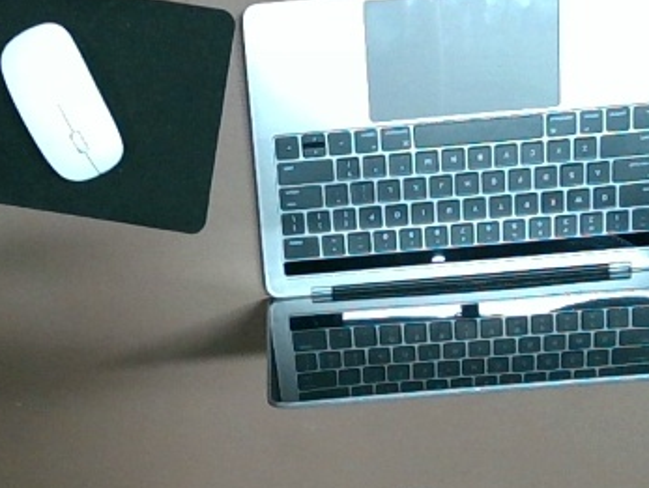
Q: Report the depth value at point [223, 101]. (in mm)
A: 514
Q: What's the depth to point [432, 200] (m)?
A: 0.536
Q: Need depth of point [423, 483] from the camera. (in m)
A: 0.586
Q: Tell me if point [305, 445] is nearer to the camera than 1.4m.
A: Yes.
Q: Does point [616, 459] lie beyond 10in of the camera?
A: Yes.
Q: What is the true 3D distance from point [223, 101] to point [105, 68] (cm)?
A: 8.7
